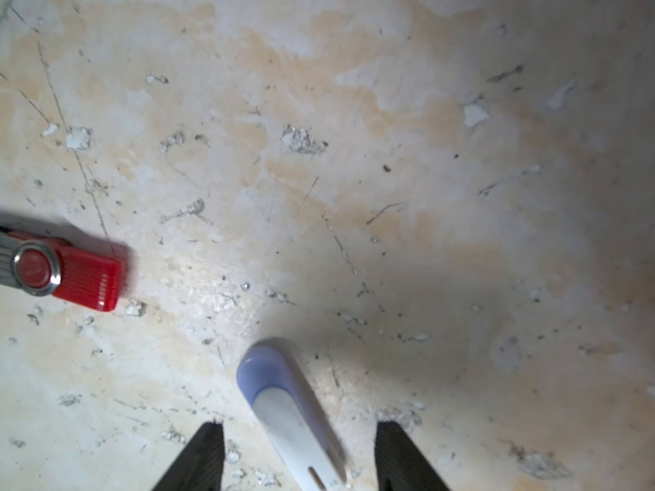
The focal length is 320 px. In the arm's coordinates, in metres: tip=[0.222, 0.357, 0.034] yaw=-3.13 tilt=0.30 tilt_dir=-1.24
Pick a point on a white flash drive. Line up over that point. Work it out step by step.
White flash drive: at (289, 413)
Spot straight below the gripper: (293, 404)
Error right in the image ≈ -0.002 m
Error up in the image ≈ -0.004 m
Image right, in the arm's axes = (cos(yaw), sin(yaw)) = (cos(-3.13), sin(-3.13)) = (-1.000, -0.012)
Image up, in the arm's axes = (-sin(yaw), cos(yaw)) = (0.012, -1.000)
Move = error right × image right + error up × image up = -0.002 × (-1.000, -0.012) + (-0.004) × (0.012, -1.000) = (0.002, 0.004) m
New position = tip + move = (0.222, 0.357) + (0.002, 0.004) = (0.224, 0.361) m
Distance to move = √(0.002² + 0.004²) = 0.004 m
Lined up before moving (within 0.02 m)? 0.004 < 0.02, so yes
